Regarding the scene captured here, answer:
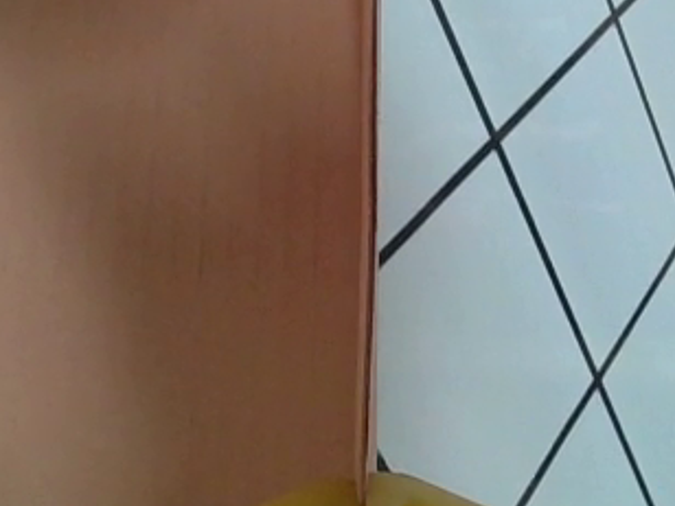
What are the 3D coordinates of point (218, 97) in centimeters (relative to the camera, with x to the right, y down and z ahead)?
(-1.9, -2.5, 13.6)

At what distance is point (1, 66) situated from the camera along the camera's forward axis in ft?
0.442

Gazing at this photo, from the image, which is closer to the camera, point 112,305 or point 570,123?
point 112,305

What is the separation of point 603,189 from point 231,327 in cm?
22.7

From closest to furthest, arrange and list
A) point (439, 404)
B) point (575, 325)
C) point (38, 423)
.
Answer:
point (38, 423), point (439, 404), point (575, 325)

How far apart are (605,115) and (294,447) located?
241 mm

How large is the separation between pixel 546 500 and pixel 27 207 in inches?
8.47

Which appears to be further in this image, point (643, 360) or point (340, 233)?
point (643, 360)

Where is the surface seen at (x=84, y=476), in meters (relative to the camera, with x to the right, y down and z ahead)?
(-0.037, 0.033, 0.129)

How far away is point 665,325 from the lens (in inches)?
13.91

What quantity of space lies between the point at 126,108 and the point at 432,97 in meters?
0.139

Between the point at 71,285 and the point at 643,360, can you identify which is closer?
the point at 71,285

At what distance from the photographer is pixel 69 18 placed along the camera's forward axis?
0.447 feet

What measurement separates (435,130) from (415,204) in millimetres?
24

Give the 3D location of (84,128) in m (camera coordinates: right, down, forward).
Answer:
(-0.040, -0.020, 0.135)

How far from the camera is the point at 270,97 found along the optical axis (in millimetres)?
136

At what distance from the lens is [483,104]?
0.275 metres

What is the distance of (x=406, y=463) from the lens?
244 mm

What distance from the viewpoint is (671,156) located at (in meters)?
0.363

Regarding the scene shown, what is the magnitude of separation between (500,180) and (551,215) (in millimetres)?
30

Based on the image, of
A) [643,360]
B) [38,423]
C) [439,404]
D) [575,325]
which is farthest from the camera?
[643,360]

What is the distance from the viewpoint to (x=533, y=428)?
287 mm

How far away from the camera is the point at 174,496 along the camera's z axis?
12.9cm
